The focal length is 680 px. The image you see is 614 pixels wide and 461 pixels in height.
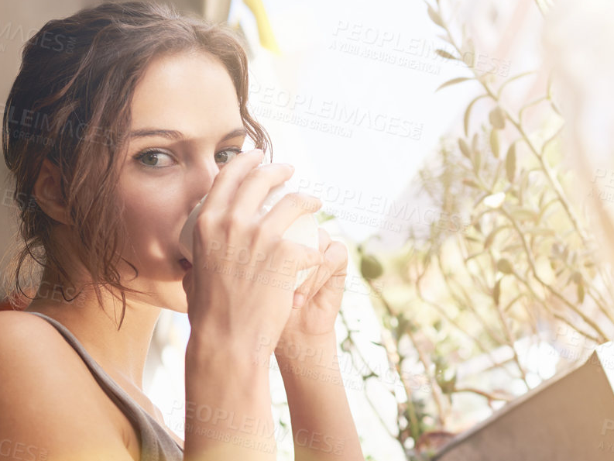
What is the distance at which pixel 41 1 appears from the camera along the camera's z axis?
1.72m

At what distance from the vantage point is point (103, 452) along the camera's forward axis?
17.9 inches

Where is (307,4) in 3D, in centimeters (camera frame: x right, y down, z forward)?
(0, -39, 122)

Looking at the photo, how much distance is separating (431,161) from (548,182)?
0.81ft

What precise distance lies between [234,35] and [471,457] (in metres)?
0.55

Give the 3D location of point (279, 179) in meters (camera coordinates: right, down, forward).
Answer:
(-0.02, -0.04, 0.53)

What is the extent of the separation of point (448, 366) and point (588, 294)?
0.29 metres

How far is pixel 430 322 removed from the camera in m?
1.04

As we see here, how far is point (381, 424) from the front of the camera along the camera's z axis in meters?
1.01

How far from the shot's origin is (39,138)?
2.41 ft

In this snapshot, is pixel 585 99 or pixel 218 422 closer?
pixel 585 99

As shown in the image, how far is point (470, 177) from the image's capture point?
3.07ft

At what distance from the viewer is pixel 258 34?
1364 mm

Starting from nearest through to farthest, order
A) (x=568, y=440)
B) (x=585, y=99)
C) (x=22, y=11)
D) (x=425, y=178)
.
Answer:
(x=585, y=99) < (x=568, y=440) < (x=425, y=178) < (x=22, y=11)

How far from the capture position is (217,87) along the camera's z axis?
0.75 m

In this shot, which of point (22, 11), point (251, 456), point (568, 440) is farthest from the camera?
point (22, 11)

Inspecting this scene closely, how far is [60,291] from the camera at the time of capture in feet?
2.27

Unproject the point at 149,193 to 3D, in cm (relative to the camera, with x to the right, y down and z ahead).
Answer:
(-16, -4, 67)

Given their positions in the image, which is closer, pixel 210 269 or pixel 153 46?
pixel 210 269

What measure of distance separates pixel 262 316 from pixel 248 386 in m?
0.05

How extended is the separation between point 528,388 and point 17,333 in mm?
578

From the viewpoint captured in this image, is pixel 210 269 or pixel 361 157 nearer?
pixel 210 269

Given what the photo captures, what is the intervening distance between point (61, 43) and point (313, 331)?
420mm
